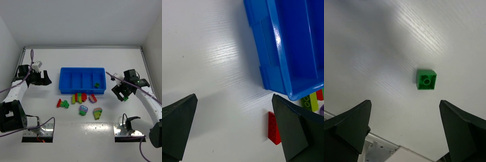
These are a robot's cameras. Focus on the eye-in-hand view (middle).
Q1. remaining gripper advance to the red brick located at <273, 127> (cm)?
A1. 2.2 centimeters along the approach axis.

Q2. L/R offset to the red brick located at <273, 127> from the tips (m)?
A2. 0.079 meters right, more or less.

